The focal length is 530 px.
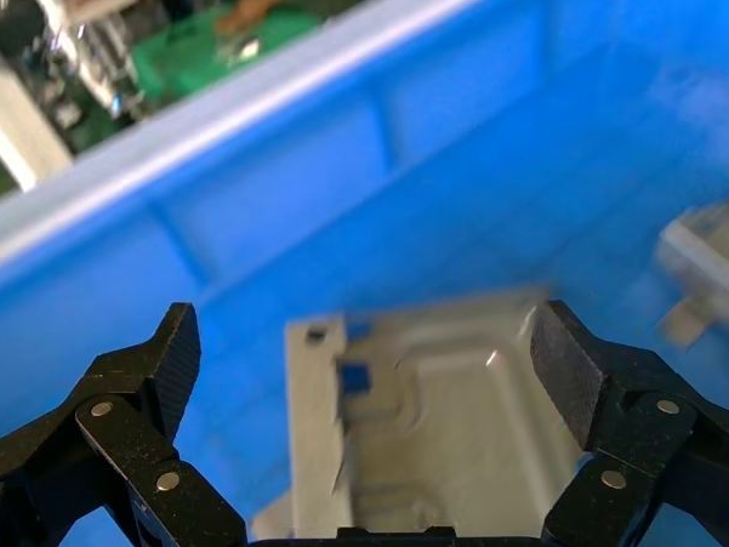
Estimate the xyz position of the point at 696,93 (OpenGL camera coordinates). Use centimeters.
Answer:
(19.0, 10.3, -31.7)

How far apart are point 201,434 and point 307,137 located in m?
0.15

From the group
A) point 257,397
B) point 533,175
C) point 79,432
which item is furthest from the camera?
point 533,175

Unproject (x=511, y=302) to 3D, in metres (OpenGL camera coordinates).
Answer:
(0.065, -0.013, -0.241)

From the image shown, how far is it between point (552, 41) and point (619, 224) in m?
0.13

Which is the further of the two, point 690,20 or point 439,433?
point 690,20

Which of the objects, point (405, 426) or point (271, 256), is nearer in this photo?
point (405, 426)

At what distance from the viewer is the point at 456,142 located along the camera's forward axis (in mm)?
322

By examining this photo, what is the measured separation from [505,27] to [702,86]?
0.12 m

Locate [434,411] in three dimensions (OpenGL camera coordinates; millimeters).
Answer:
(29, -58, -221)

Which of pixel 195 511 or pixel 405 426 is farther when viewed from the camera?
pixel 405 426

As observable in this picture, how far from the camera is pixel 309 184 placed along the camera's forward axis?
276mm

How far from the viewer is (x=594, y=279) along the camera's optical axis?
0.826ft

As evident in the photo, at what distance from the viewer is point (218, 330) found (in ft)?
0.87

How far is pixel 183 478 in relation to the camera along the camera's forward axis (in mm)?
86

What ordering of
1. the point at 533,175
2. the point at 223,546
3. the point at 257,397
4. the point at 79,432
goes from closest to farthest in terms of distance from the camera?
the point at 223,546, the point at 79,432, the point at 257,397, the point at 533,175

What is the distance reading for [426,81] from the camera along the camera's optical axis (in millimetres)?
284

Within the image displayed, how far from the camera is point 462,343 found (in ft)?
0.78

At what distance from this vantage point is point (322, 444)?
0.21 meters

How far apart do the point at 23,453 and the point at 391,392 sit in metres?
0.16

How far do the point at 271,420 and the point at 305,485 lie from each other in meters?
0.04

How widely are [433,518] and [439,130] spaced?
0.684 feet

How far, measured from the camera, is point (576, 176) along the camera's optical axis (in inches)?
11.49
